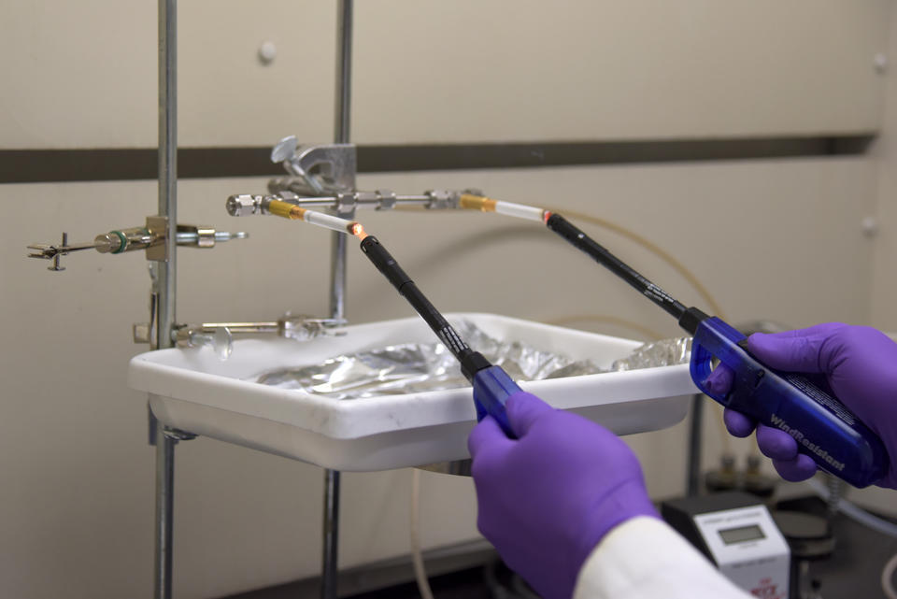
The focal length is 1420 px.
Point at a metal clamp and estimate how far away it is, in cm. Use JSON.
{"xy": [136, 240], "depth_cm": 107.2}
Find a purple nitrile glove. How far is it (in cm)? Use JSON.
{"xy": [551, 491], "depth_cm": 87.8}
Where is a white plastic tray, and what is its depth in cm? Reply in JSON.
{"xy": [390, 417], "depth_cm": 95.0}
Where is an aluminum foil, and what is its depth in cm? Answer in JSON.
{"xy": [447, 373], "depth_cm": 123.0}
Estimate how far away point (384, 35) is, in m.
1.38
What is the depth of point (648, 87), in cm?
156.9
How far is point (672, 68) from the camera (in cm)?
158.4
